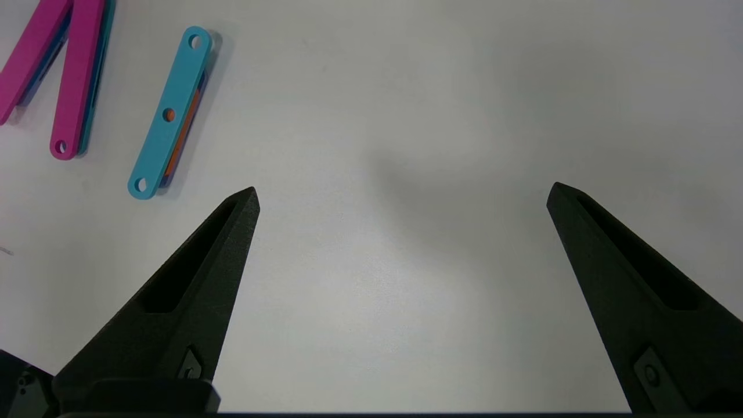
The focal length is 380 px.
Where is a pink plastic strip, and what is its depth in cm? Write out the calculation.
Location: (73, 61)
Endpoints: (62, 76), (90, 81)
Size in the image = √((90 - 62)² + (81 - 76)²) = 28 px
True size ≈ 2.0 cm
Distance = focal length × true size / size in the image = 380 × 2.0 / 28 = 27.1 cm
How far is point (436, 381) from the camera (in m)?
0.227
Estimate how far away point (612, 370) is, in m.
0.210
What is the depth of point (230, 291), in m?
0.099
